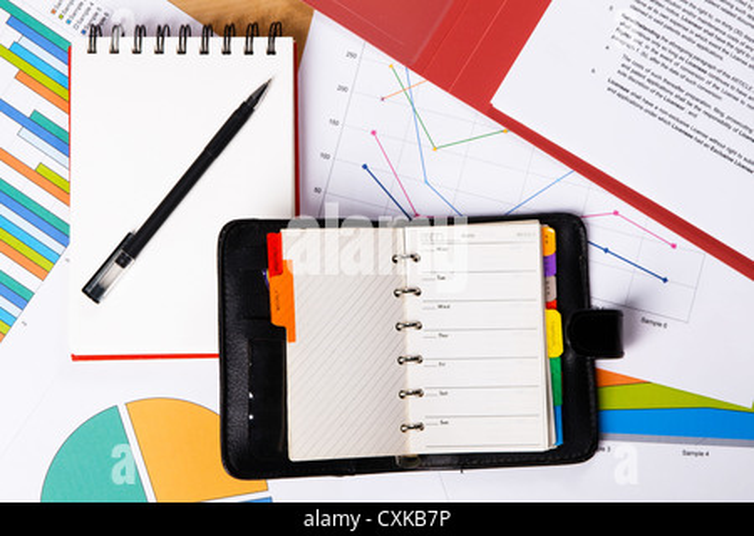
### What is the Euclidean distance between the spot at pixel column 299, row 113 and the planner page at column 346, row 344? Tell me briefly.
Around 134 mm.

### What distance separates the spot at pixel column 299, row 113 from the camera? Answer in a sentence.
The depth is 562 mm.

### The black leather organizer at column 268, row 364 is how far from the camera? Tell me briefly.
Looks like 529 mm.

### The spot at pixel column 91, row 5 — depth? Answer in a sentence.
I'd estimate 562 mm.

